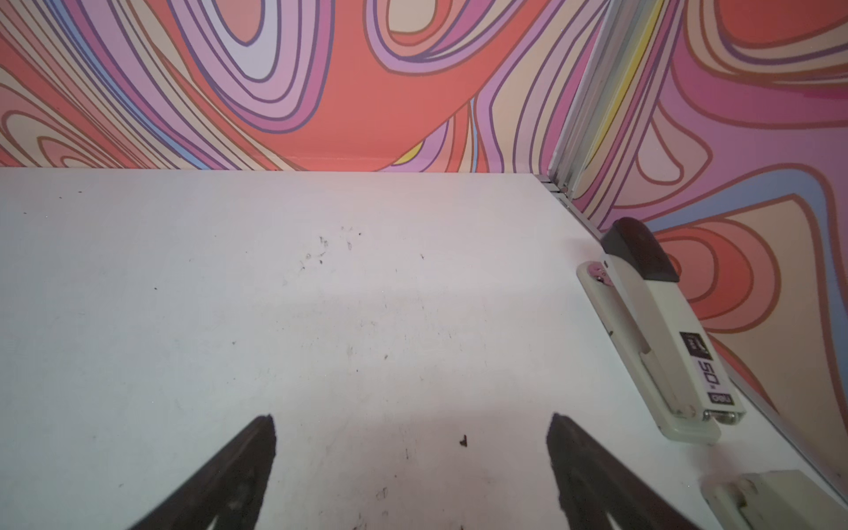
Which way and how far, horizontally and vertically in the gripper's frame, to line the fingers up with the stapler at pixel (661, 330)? 16.5 centimeters to the right; 3.6 centimeters down
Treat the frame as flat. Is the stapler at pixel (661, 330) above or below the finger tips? above
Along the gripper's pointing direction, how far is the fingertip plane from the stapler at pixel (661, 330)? 9.6 centimeters
